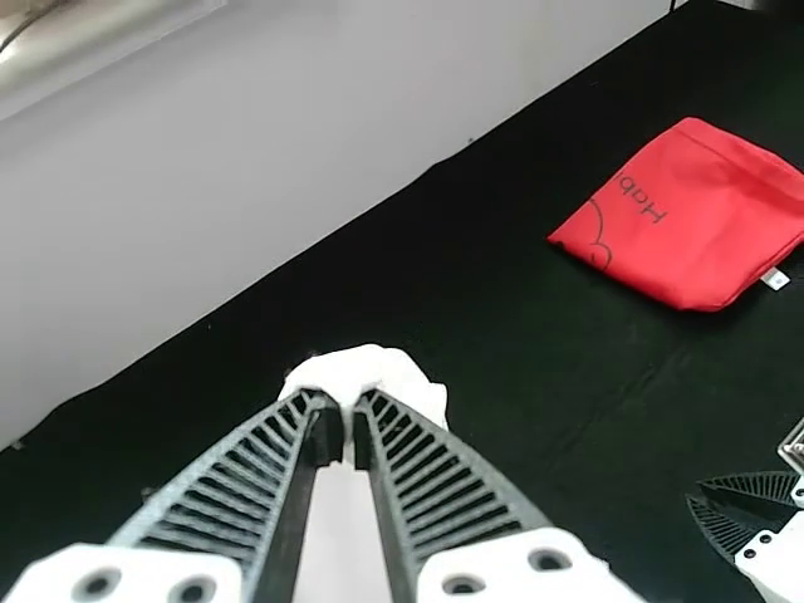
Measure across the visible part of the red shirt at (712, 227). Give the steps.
True size: about 17.2 cm
Edges: (617, 172), (776, 264)
Size in pixels = sqrt((776 - 617)^2 + (264 - 172)^2) = 184 px
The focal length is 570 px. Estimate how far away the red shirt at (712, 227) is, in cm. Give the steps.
Distance from the camera = focal length * true size / size in pixels = 570 * 17.2 / 184 = 53.3 cm
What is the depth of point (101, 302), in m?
0.540
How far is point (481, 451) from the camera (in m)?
0.434
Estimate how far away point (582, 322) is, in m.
0.493
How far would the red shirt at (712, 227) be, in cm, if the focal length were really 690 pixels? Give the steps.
Distance from the camera = focal length * true size / size in pixels = 690 * 17.2 / 184 = 64.5 cm
